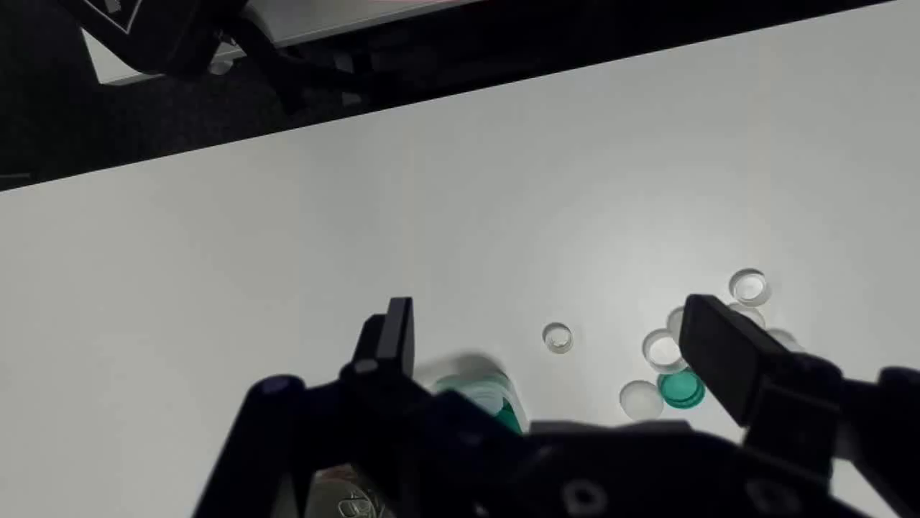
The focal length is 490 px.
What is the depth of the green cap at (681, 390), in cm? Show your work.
Physical size ~ 4.0 cm
Endpoints: (677, 371), (686, 408)
Size in the image = sqrt((686 - 677)**2 + (408 - 371)**2) = 38 px
Depth = focal length * physical size / size in the image = 490 * 4.0 / 38 = 51.6 cm
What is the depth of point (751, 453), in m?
0.08
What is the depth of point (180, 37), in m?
0.41
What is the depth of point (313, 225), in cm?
50.7
